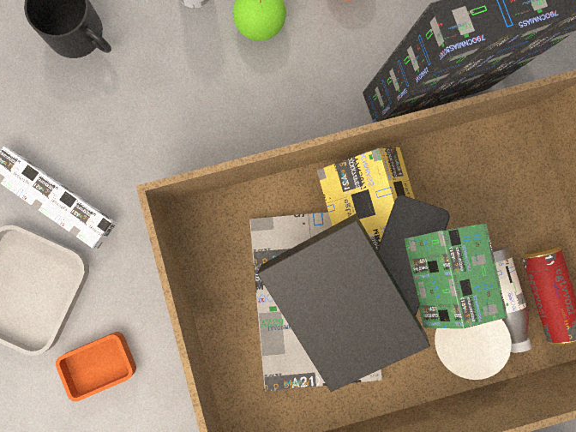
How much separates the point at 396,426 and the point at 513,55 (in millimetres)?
496

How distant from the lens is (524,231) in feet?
2.847

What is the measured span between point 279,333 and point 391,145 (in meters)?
0.326

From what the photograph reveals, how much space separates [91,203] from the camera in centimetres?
81.9

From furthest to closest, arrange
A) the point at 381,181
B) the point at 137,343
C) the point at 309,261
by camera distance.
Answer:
the point at 137,343 → the point at 381,181 → the point at 309,261

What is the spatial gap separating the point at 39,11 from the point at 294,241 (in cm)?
49.6

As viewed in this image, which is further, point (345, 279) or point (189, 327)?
point (189, 327)

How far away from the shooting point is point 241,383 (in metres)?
0.818

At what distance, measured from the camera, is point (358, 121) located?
861 mm

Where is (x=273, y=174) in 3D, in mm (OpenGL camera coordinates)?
(-21, 62, -842)

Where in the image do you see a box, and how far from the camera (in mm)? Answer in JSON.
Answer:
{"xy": [343, 304], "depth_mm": 675}

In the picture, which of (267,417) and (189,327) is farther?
(267,417)

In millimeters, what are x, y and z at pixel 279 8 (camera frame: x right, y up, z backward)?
(-13, 294, -798)

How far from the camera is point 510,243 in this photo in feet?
2.837

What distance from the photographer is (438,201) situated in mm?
860

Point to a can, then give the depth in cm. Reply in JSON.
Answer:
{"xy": [555, 296], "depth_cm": 81.3}

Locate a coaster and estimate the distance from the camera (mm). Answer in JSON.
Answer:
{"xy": [475, 349], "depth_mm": 811}

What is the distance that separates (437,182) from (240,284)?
333mm

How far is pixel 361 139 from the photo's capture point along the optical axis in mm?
733

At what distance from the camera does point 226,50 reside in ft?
2.793

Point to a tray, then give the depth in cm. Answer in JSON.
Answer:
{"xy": [23, 290], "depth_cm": 80.0}
